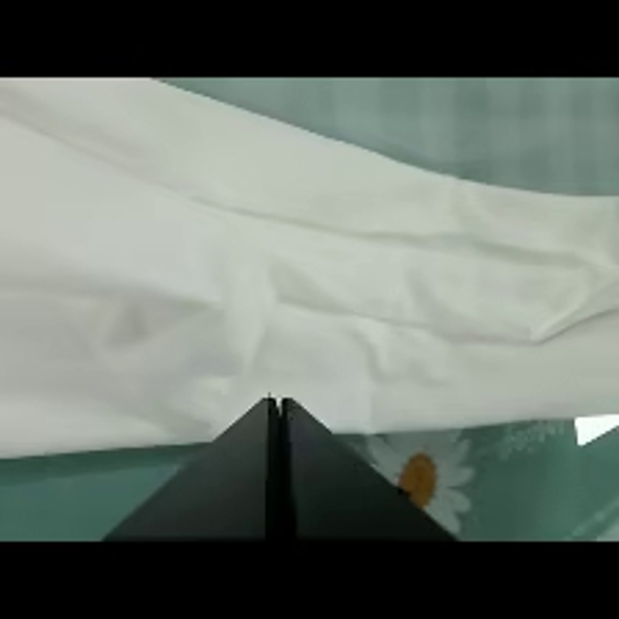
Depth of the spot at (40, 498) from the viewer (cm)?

~29.4 centimetres

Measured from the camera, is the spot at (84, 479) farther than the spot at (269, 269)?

No

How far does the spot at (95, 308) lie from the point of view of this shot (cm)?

~31.1 centimetres

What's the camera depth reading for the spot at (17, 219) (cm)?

~28.9 centimetres

